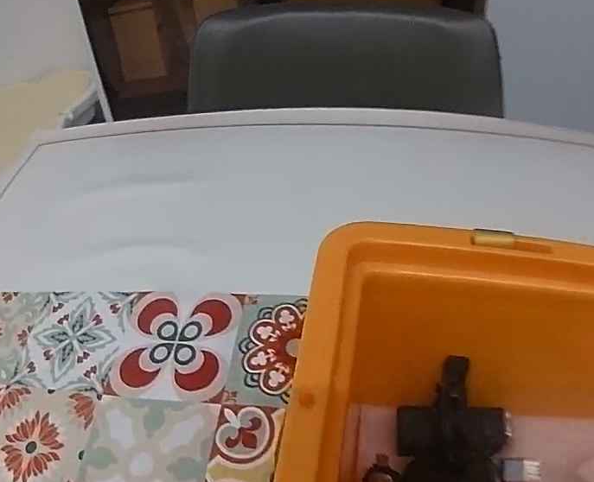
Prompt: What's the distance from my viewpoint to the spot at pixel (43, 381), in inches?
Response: 15 inches.

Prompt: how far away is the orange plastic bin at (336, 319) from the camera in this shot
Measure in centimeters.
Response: 21 centimeters.

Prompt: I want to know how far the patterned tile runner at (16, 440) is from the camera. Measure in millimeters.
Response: 334 millimeters.

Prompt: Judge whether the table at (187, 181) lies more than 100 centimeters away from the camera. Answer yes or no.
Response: No.

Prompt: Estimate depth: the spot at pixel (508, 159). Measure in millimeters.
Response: 540 millimeters.

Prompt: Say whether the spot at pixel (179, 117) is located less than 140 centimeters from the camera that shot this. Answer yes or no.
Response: Yes.

